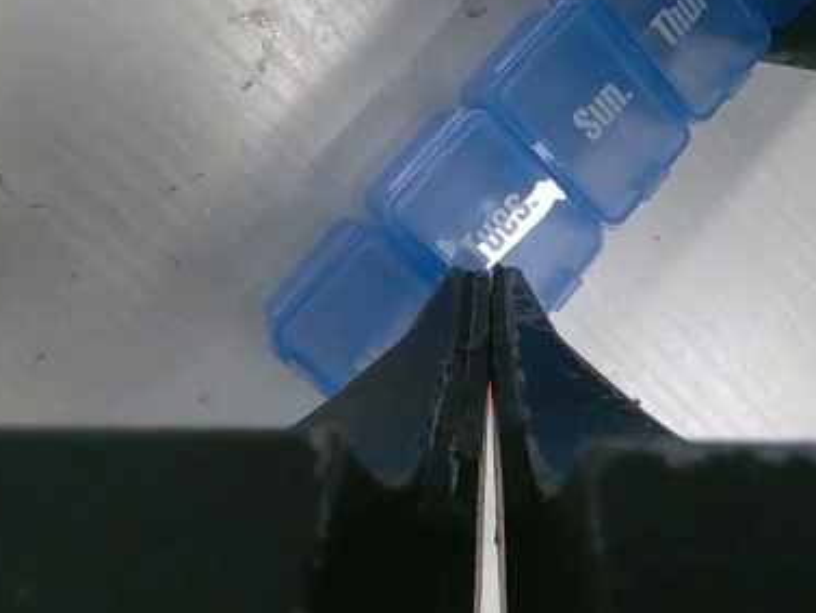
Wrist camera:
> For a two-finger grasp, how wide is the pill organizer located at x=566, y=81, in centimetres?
2.7 centimetres.
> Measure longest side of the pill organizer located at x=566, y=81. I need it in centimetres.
4.1 centimetres.
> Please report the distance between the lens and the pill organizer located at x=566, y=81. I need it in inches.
6.2 inches.
